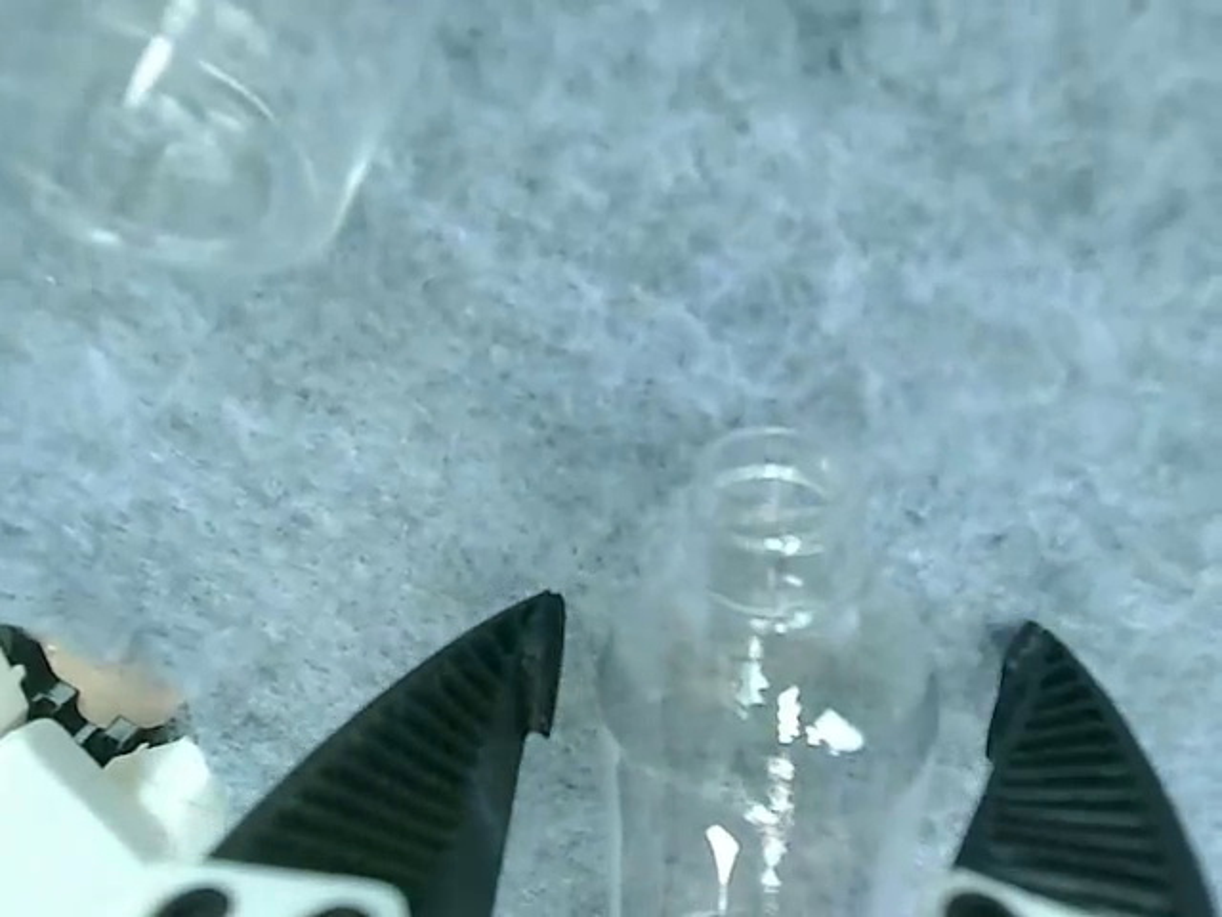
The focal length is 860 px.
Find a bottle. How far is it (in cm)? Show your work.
Location: (770, 686)
Opposite edges: (598, 672), (932, 672)
Apparent span = 932 − 598 = 334 px
True span ≈ 4.9 cm
Depth = focal length × true span / apparent span = 860 × 4.9 / 334 = 12.6 cm
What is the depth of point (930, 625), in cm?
11.9
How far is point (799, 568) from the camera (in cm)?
11.7
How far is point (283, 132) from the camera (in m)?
0.106
